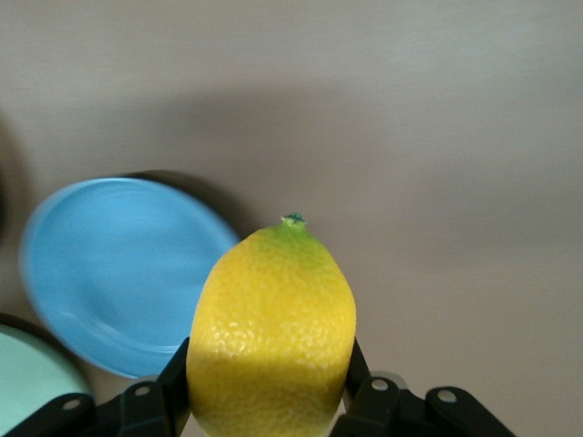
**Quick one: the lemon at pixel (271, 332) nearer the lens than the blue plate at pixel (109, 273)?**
yes

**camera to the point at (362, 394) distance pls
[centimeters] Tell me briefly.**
The point at (362, 394) lies at roughly 10.7 centimeters from the camera.

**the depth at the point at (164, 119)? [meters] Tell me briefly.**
The distance between the lens and the point at (164, 119) is 0.280 meters.

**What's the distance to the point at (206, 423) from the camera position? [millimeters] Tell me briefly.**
From where the picture was taken, the point at (206, 423) is about 118 millimeters away.

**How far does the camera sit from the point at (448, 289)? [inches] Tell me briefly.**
The estimated depth of the point at (448, 289) from the camera is 12.2 inches.

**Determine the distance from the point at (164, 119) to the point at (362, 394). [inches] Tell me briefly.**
The 3D distance between the point at (164, 119) and the point at (362, 394) comes to 9.9 inches.

